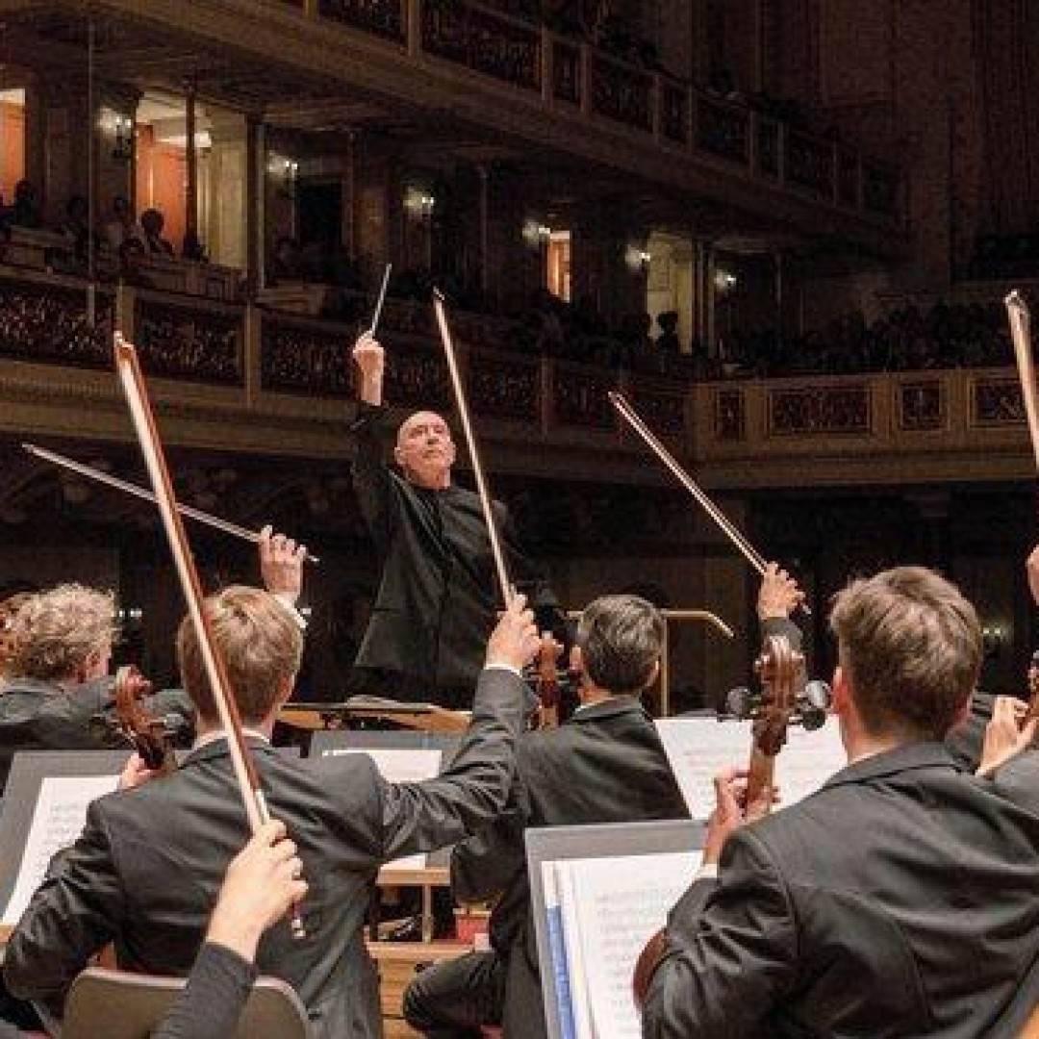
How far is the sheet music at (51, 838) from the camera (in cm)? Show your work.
Edge pixels: (110, 774), (0, 926)
Actual size ≈ 46.8 cm
Size in the image = √((110 − 0)² + (926 − 774)²) = 188 px
Focal length ≈ 2030 px
Distance = focal length × actual size / size in the image = 2030 × 46.8 / 188 = 505.3 cm
